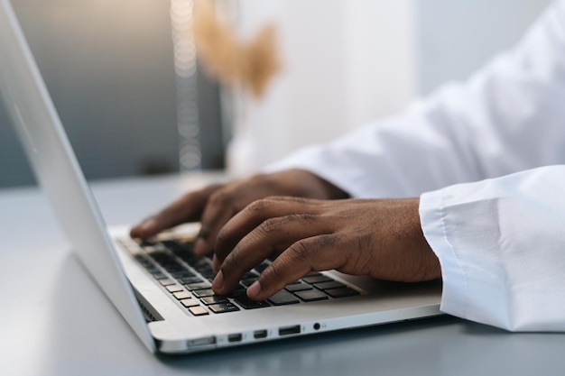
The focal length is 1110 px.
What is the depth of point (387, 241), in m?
0.721
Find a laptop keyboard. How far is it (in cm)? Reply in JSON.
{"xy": [200, 279], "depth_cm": 80.3}
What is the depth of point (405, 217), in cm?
73.6
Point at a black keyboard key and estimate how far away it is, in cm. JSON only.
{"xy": [311, 295], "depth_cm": 72.7}
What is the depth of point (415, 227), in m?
0.729
